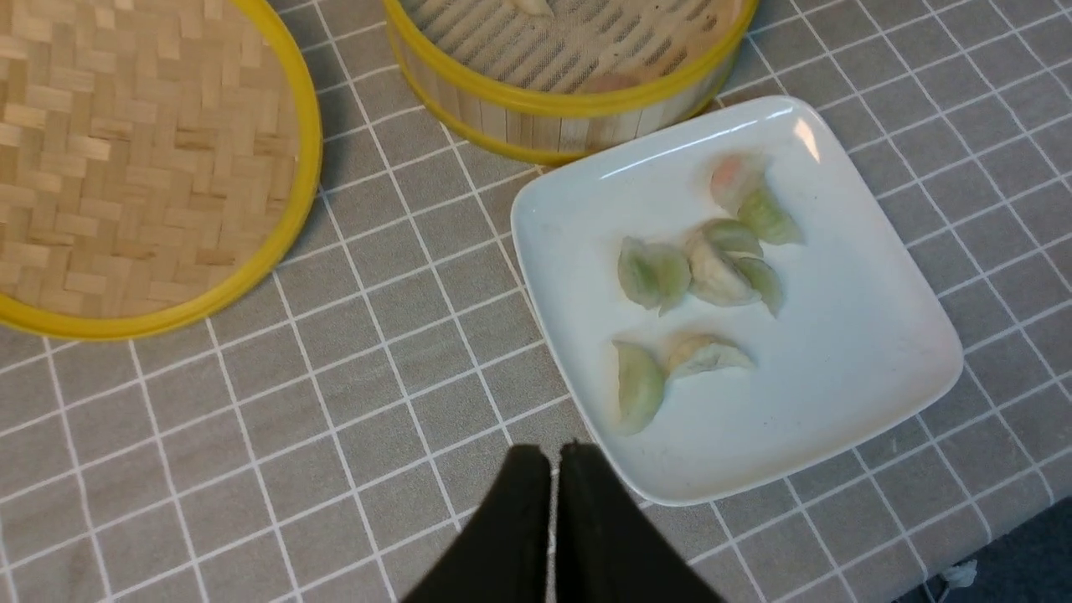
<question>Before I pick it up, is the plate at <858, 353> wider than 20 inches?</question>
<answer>No</answer>
